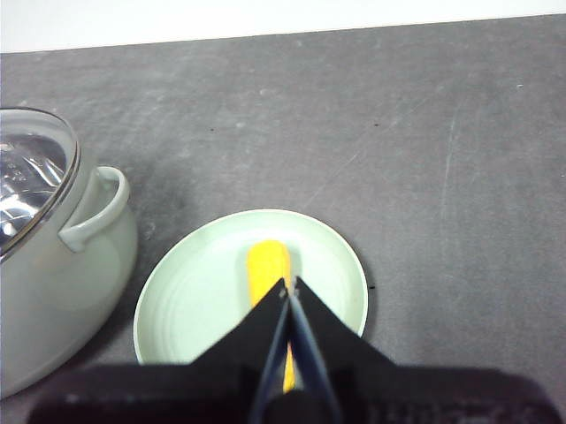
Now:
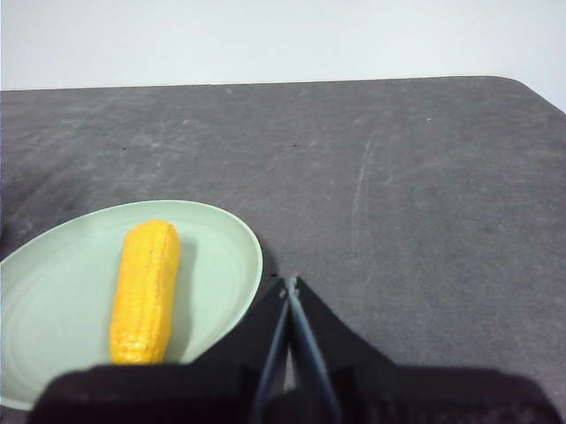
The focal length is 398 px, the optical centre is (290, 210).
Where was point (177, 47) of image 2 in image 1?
out of view
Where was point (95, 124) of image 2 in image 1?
[177, 97]
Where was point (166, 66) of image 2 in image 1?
[233, 17]
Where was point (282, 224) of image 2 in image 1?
[374, 229]
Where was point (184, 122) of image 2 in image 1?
[261, 92]
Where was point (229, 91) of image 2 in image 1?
[299, 44]
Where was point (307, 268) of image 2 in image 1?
[401, 281]
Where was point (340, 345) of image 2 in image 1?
on the gripper
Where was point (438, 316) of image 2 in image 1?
[524, 339]
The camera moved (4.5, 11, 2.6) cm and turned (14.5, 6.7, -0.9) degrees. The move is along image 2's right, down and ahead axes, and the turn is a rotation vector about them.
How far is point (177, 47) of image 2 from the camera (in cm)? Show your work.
Same point in image 1: out of view, so can't triangulate
Depth ≈ 74.4 cm
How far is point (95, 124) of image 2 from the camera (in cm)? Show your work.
Same point in image 1: (177, 97)
Lens distortion: small
Corrected for the turn = (177, 97) rotated by (-14.5, -6.7, 0.9) degrees = (131, 196)
Shift in y = 196 - 124 = 72 px
Pixels from centre = 196 - 210 = -14 px
Depth = (focal length * move down - pixels from centre * move ahead) / shift = (398 * 11 - (-14) * 2.6) / 72 = (4378 - (-36.4)) / 72 = 4414.4 / 72 = 61.3 cm
